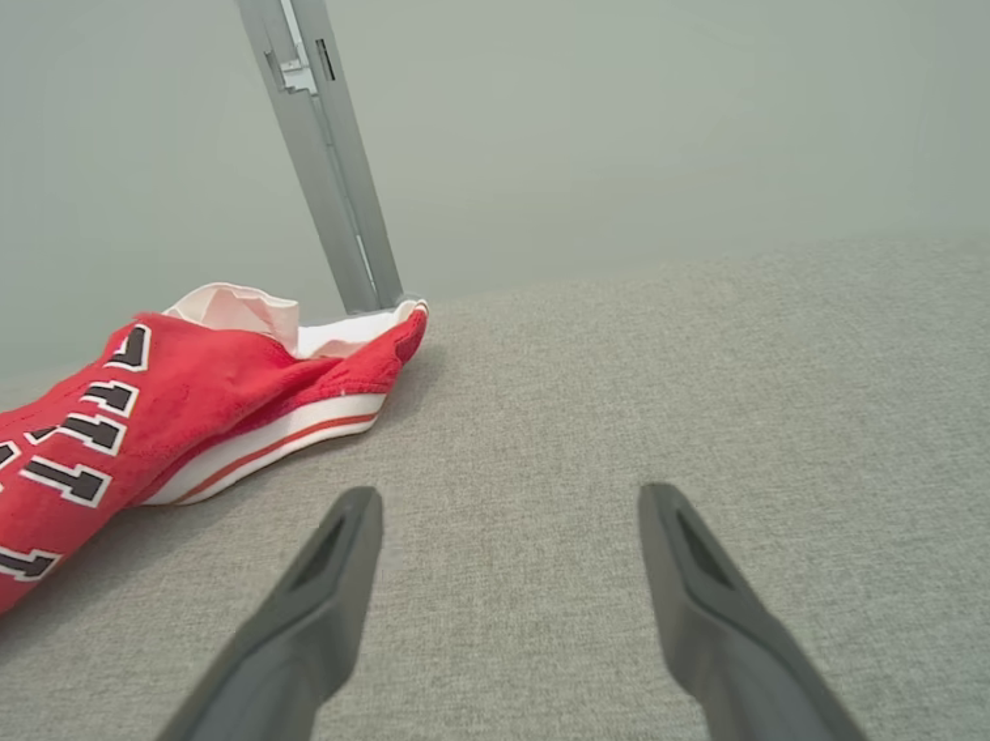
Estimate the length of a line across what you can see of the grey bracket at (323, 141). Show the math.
True size ≈ 6.9 cm
Opposite edges: (289, 153), (357, 130)
Size in pixels = √((357 - 289)² + (153 - 130)²) = 72 px
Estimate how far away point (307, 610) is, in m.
0.082
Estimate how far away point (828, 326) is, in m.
0.312
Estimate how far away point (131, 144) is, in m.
0.605
